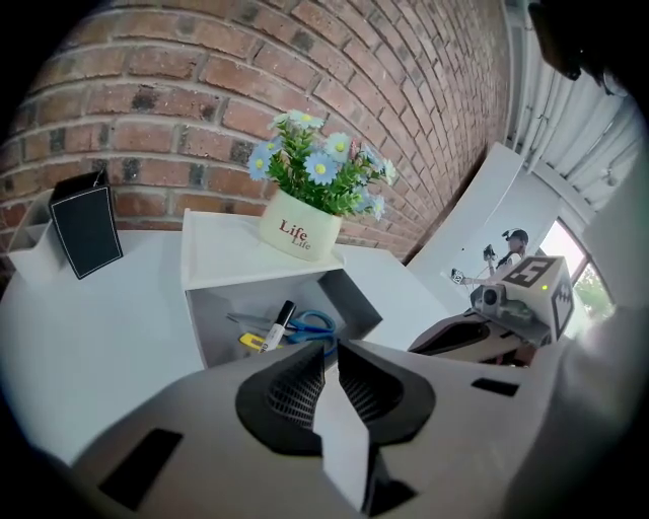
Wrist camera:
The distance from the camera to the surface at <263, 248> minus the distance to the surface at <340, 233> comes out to -0.339 m.
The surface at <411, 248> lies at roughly 1.171 m from the camera.
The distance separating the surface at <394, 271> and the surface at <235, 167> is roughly 0.631 m.
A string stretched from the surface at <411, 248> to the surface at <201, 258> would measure 1.339 m.
